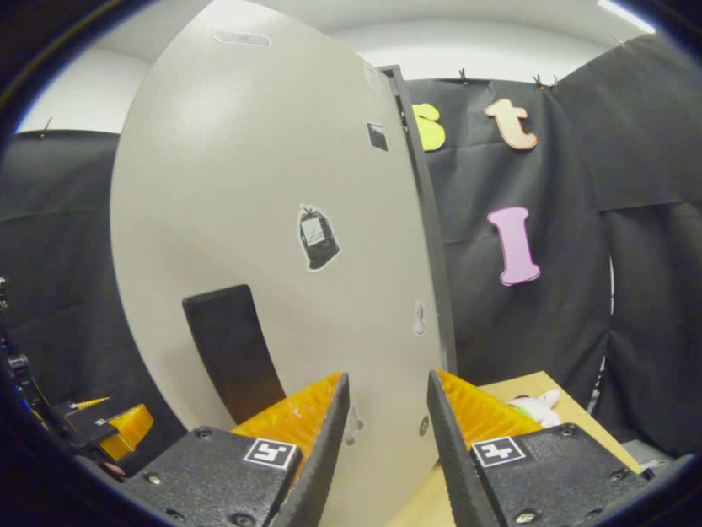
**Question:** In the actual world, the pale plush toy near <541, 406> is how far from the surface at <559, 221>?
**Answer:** Around 701 mm.

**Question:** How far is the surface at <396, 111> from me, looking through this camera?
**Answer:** Around 361 mm.

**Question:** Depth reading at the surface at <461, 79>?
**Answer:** Around 778 mm.

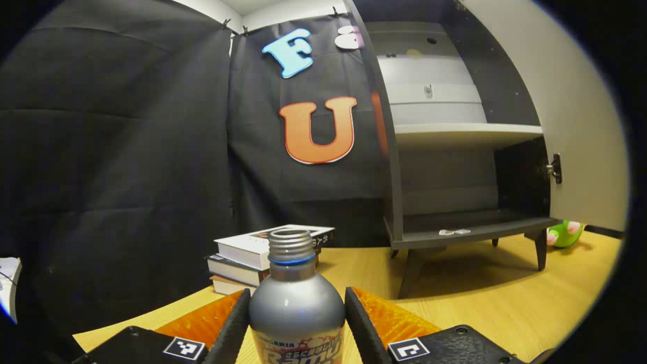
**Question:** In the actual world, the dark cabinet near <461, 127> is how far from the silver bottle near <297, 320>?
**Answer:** Around 375 mm.

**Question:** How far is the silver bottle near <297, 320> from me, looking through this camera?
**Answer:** Around 93 mm.

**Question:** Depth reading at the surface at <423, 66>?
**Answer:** Around 595 mm.

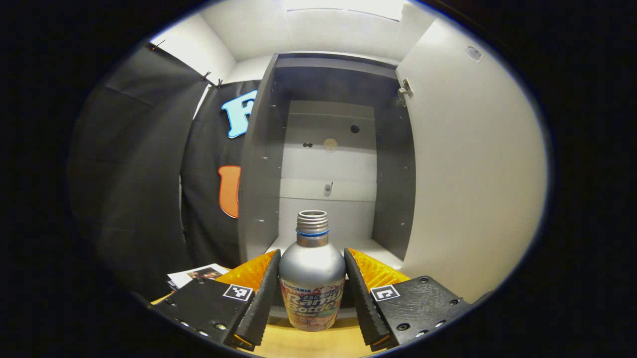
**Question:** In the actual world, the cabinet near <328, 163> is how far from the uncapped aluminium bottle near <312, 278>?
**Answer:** Around 493 mm.

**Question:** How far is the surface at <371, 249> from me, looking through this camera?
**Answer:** Around 425 mm.

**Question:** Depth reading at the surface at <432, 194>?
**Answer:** Around 242 mm.

